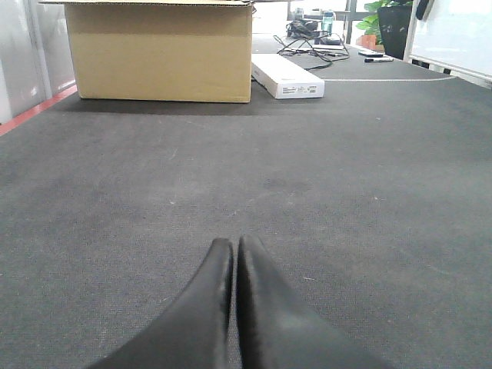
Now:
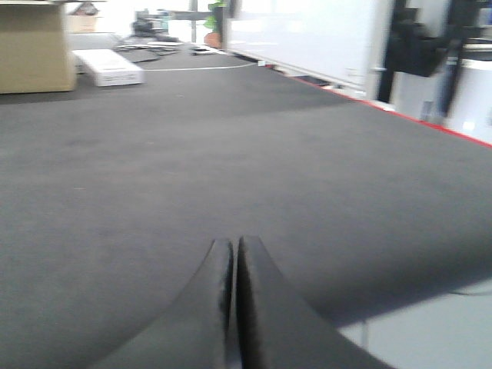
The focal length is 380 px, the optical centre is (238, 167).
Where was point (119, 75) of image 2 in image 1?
[299, 87]
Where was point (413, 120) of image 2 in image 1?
out of view
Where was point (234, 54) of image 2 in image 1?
[415, 62]
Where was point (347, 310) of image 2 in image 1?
out of view
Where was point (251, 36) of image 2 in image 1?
[450, 42]
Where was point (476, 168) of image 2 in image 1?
out of view
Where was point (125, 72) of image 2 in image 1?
[306, 84]
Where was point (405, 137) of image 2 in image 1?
out of view
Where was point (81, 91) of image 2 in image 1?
[259, 103]
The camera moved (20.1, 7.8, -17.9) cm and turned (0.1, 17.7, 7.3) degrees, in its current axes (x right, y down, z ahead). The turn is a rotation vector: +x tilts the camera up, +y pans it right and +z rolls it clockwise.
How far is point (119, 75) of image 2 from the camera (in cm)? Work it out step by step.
Same point in image 1: (299, 87)
Lens distortion: small
With the camera's turn undone = (299, 87) rotated by (-0.1, -17.7, -7.3) degrees = (170, 88)
Disparity in x = 170 - 119 = 51 px
Pixels from centre = 170 - 238 = -68 px
Depth = (focal length * move right - pixels from centre * move ahead) / disparity = (380 * 20.1 - (-68) * (-17.9)) / 51 = (7638 - 1217.2) / 51 = 6420.8 / 51 = 125.9 cm
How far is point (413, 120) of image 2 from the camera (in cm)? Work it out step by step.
Same point in image 1: out of view, so can't triangulate
Depth by eye: about 92.0 cm
